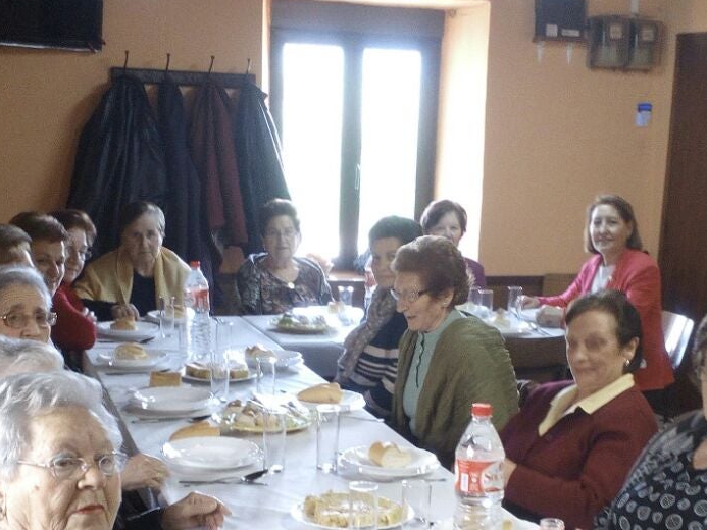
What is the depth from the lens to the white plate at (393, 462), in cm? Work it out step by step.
Edges: (337, 462), (437, 462)
Physical span parallel to the image plane ≈ 24.9 cm
Apparent span = 437 - 337 = 100 px
Focal length ≈ 1230 px
Distance = focal length × physical span / apparent span = 1230 × 24.9 / 100 = 306.3 cm
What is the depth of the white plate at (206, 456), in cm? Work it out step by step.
Edges: (161, 458), (263, 452)
Physical span parallel to the image plane ≈ 26.3 cm
Apparent span = √((263 - 161)² + (458 - 452)²) = 102 px
Distance = focal length × physical span / apparent span = 1230 × 26.3 / 102 = 317.1 cm
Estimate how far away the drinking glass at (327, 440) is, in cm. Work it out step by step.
Edges: (328, 405), (325, 475)
Physical span parallel to the image plane ≈ 18.9 cm
Apparent span = √((328 - 325)² + (475 - 405)²) = 70 px
Distance = focal length × physical span / apparent span = 1230 × 18.9 / 70 = 332.1 cm
